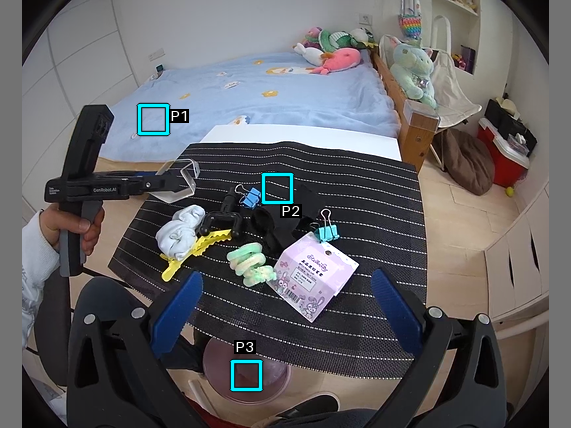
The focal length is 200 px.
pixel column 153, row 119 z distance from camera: 70.8 cm.
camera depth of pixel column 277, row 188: 27.0 cm.
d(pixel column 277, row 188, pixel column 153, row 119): 83.9 cm.
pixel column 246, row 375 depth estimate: 44.5 cm.
